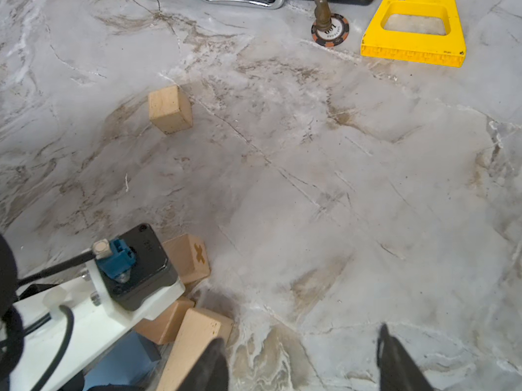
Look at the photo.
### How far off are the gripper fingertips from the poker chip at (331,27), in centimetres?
31.4 cm.

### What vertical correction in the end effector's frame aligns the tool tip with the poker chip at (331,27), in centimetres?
Up by 5.5 cm.

